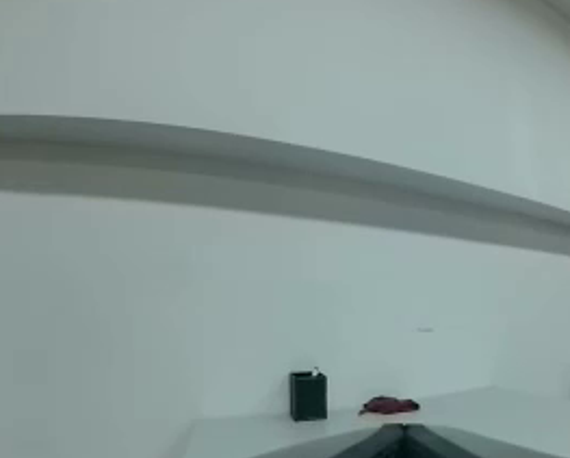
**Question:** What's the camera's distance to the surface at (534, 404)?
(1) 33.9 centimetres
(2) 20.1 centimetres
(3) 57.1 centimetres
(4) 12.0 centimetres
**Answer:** 3

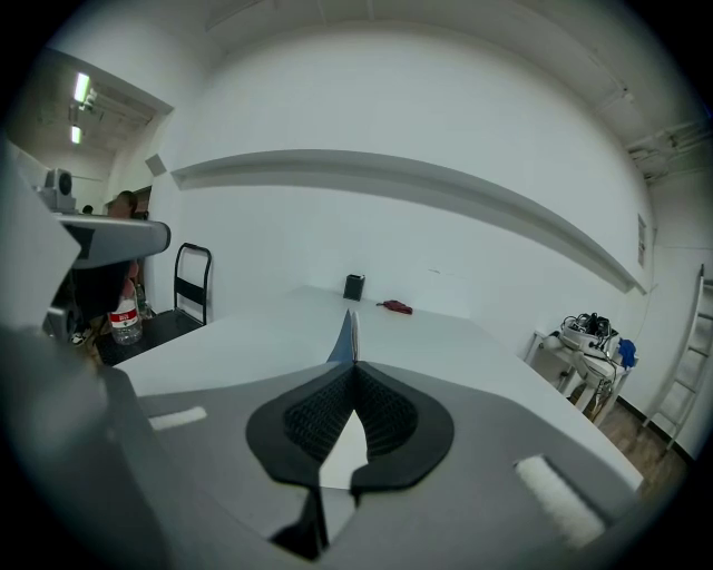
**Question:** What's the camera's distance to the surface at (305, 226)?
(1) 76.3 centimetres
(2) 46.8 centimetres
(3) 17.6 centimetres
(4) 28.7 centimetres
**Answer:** 1

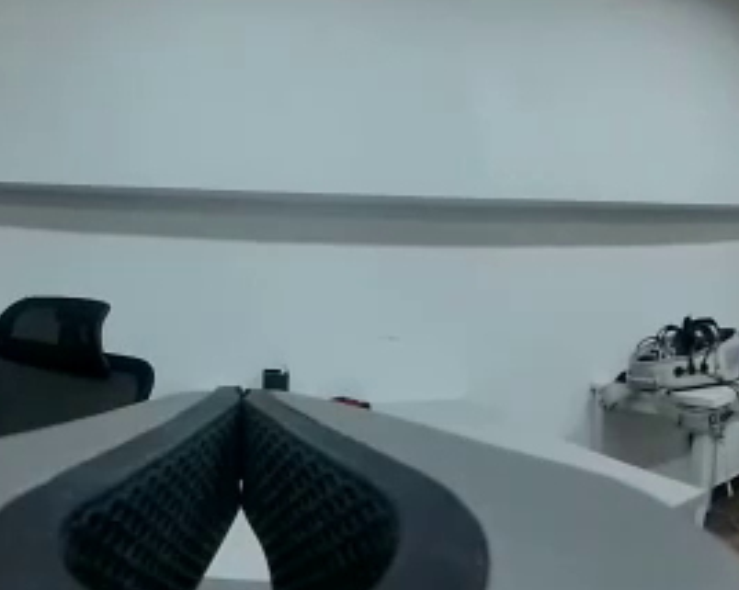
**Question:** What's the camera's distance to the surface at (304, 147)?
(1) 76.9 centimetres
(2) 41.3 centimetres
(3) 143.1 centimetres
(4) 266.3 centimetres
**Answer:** 1

